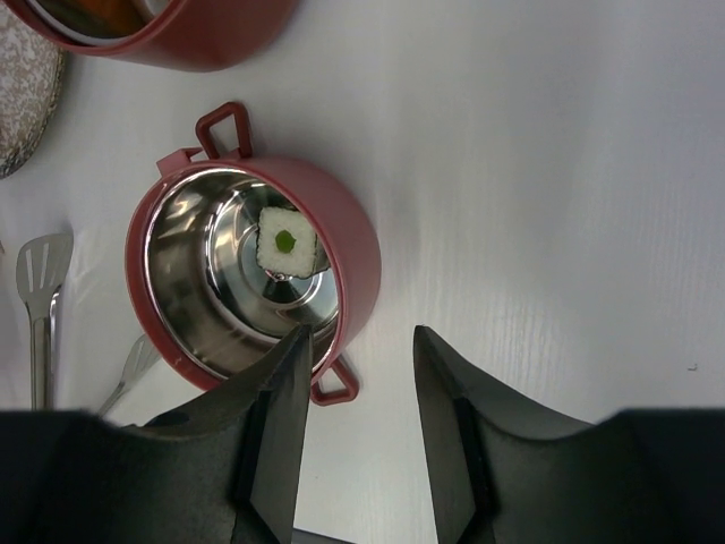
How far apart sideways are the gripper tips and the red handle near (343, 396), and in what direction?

left by 1.5 centimeters

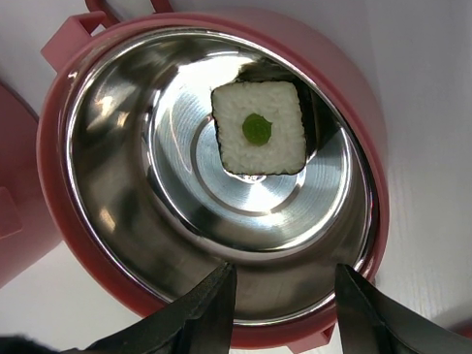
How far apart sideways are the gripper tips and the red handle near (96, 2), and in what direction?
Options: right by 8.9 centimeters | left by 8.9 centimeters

left by 8.9 centimeters

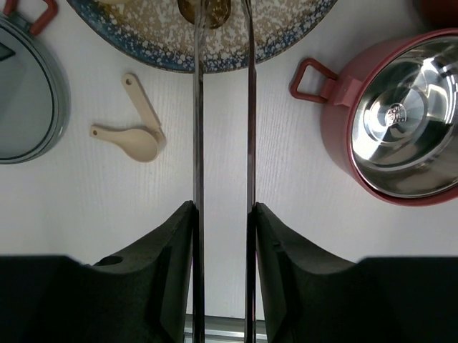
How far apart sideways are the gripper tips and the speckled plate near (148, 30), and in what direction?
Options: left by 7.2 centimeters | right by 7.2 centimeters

left by 7.2 centimeters

